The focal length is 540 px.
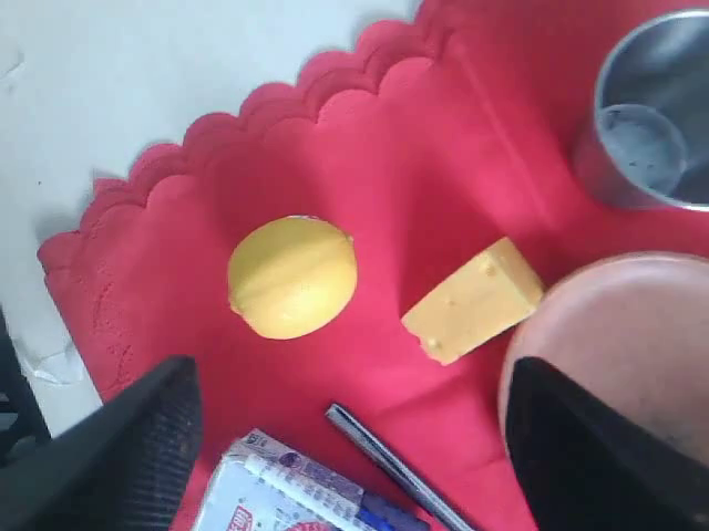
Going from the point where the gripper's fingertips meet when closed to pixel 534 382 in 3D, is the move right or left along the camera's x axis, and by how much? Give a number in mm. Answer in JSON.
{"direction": "right", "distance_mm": 33}

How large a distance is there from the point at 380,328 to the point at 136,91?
201mm

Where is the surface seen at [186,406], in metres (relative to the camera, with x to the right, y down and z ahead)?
(-0.033, 0.032, 0.109)

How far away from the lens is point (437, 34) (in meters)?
0.299

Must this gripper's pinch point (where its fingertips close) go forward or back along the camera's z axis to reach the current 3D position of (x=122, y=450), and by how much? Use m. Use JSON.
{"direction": "back", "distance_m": 0.038}

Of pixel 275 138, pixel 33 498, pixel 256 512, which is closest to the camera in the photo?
pixel 33 498

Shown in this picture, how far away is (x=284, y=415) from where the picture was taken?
0.969ft

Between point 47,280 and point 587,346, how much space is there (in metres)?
0.299

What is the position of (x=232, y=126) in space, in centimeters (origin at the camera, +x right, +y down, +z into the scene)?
(-7.0, -6.8, 31.7)

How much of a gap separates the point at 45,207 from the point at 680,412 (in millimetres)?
361

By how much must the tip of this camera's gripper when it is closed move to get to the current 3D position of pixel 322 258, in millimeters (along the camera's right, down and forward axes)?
(-15, -27, 130)

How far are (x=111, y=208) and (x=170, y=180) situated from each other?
39 millimetres

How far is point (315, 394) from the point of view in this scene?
29.4 cm

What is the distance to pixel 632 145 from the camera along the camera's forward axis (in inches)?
11.12

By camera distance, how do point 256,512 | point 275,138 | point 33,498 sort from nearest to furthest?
point 33,498 → point 256,512 → point 275,138

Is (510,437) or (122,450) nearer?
(122,450)

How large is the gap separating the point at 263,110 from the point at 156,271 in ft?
0.363

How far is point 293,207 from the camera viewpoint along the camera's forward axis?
1.000ft

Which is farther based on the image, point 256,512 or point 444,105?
point 444,105

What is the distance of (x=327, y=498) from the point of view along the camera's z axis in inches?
9.75

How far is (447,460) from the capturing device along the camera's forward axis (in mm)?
282

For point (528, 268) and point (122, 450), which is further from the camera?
point (528, 268)

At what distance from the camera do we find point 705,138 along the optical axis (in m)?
0.262

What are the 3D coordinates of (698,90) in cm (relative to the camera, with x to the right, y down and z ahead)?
(15.8, -7.0, 25.1)

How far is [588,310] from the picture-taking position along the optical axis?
0.876 feet

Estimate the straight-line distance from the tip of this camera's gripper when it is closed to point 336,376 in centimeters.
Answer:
17.8

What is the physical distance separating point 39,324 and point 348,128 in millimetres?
215
